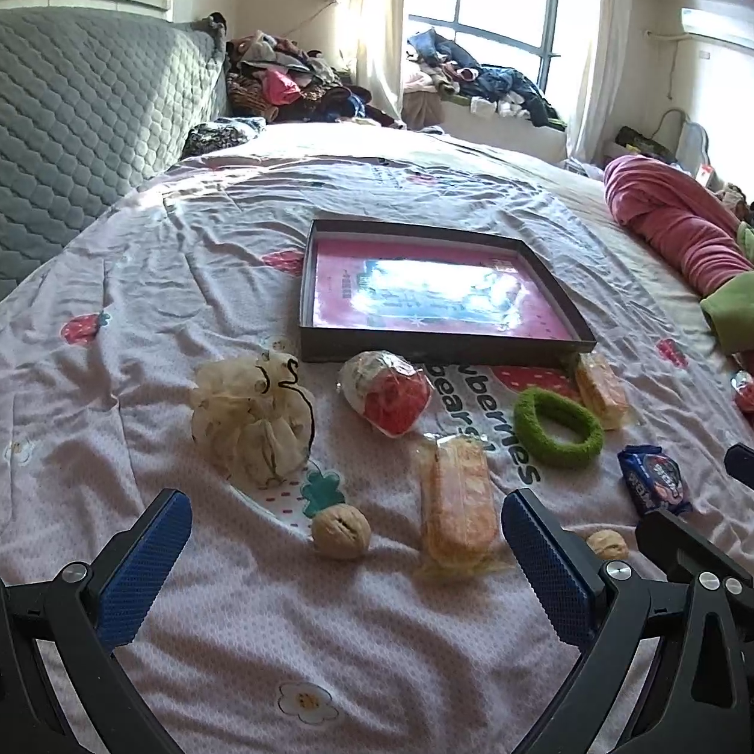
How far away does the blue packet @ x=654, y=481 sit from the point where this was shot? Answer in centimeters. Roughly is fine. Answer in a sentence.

The estimated depth of the blue packet @ x=654, y=481 from the camera is 21 centimeters.

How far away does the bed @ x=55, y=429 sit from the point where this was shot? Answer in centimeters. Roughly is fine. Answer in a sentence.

The estimated depth of the bed @ x=55, y=429 from the camera is 23 centimeters.

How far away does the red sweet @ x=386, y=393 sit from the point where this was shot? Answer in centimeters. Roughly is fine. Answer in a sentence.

The estimated depth of the red sweet @ x=386, y=393 from the camera is 26 centimeters.

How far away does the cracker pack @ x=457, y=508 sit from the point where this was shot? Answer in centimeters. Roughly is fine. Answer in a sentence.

The estimated depth of the cracker pack @ x=457, y=508 from the camera is 20 centimeters.

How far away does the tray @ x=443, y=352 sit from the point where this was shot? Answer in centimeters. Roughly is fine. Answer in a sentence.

The estimated depth of the tray @ x=443, y=352 from the camera is 33 centimeters.

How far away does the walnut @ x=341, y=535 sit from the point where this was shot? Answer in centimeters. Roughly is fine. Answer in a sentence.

The estimated depth of the walnut @ x=341, y=535 from the camera is 19 centimeters.

